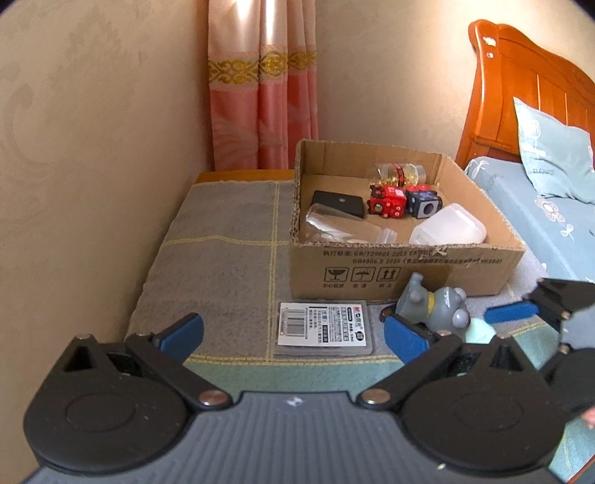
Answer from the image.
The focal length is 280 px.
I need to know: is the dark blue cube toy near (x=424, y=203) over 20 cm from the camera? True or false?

true

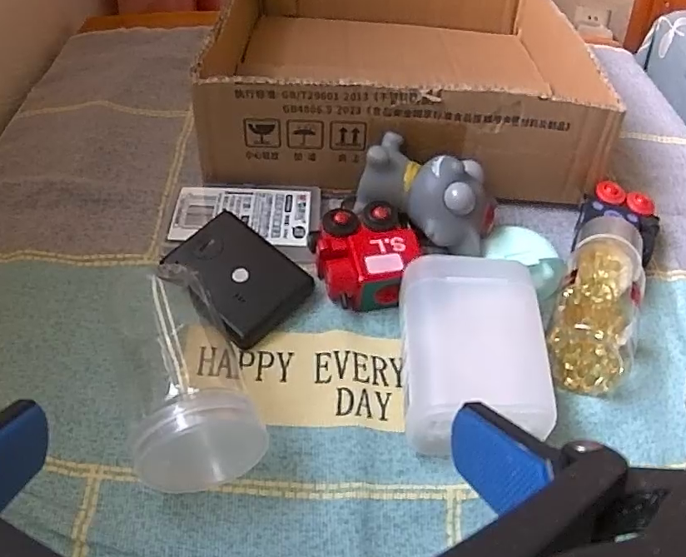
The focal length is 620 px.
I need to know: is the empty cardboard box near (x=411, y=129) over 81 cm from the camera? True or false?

false

